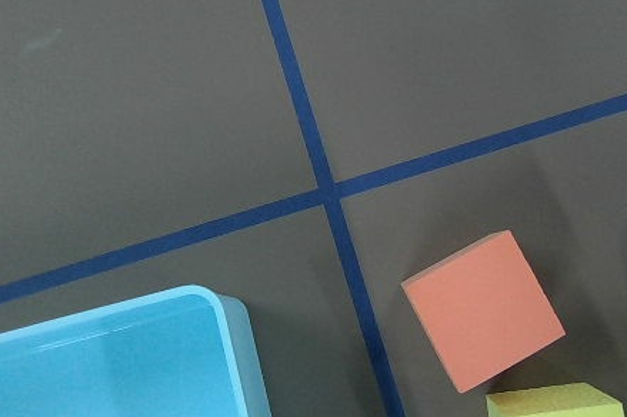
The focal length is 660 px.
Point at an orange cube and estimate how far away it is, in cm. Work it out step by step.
Pixel: (480, 303)
Edge pixels: (454, 255), (512, 363)
Apparent span = sqrt((512 - 454)^2 + (363 - 255)^2) = 123 px
Actual span ≈ 6.2 cm
Depth = focal length * actual span / apparent span = 660 * 6.2 / 123 = 33.3 cm
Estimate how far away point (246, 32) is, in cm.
41.1
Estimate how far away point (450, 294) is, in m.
0.34
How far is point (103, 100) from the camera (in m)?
0.40
